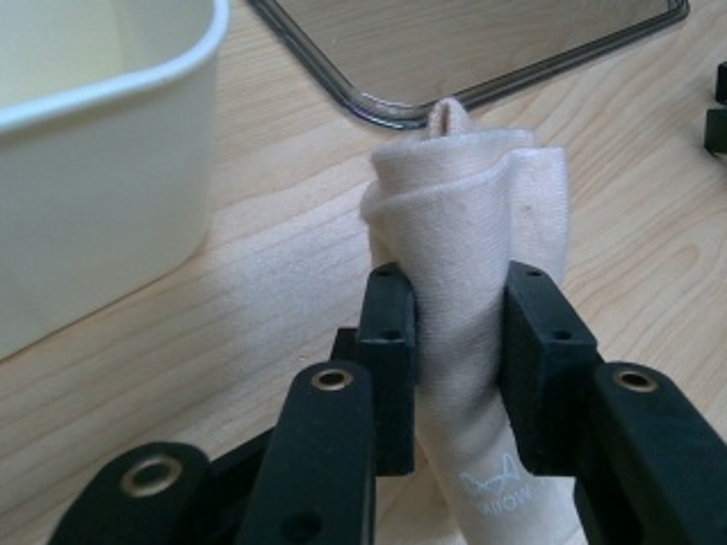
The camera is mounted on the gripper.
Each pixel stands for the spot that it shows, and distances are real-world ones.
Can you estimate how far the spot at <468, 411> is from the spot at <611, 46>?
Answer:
Roughly 10.9 inches.
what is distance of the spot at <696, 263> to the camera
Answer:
Roughly 8.2 inches.
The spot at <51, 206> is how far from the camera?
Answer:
Roughly 3.8 inches.
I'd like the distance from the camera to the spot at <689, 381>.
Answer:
Roughly 7.0 inches.
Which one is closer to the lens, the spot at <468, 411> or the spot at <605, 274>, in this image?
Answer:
The spot at <468, 411>.
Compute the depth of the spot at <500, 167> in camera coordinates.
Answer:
Roughly 3.5 inches.
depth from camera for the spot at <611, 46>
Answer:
Roughly 11.0 inches.
